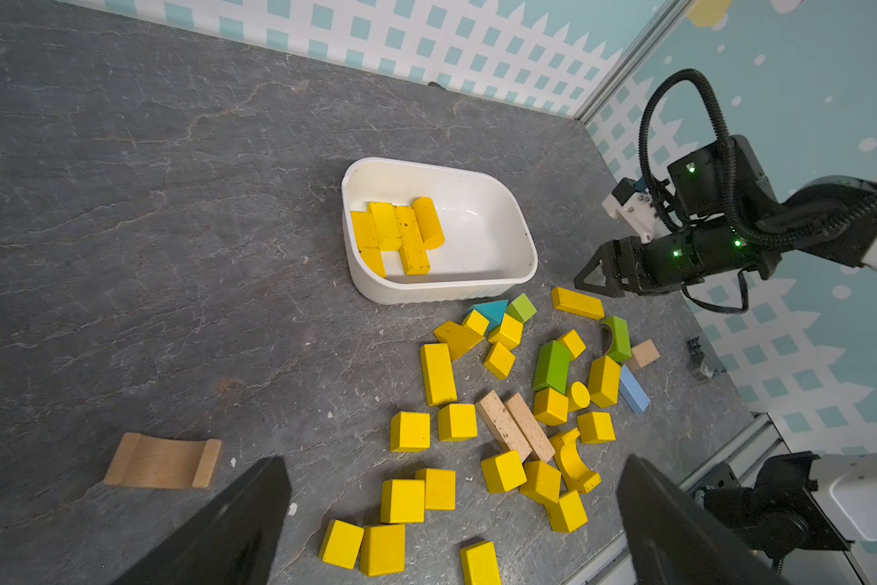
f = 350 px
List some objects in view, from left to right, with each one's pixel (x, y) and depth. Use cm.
1. yellow block: [341, 543]; 26.6 cm
2. yellow block: [383, 549]; 27.3 cm
3. yellow block: [383, 214]; 43.9 cm
4. yellow block: [403, 500]; 29.5 cm
5. yellow block: [410, 431]; 32.4 cm
6. yellow block: [412, 252]; 43.3 cm
7. yellow block: [432, 234]; 45.0 cm
8. yellow block: [439, 384]; 37.4 cm
9. yellow block: [440, 484]; 31.5 cm
10. yellow block: [458, 422]; 34.8 cm
11. blue triangle block: [494, 312]; 43.6 cm
12. yellow block: [499, 361]; 42.3 cm
13. yellow block: [509, 334]; 43.0 cm
14. green block: [521, 308]; 45.7 cm
15. green block: [554, 358]; 44.5 cm
16. yellow block: [603, 383]; 46.6 cm
17. blue block: [636, 396]; 50.2 cm

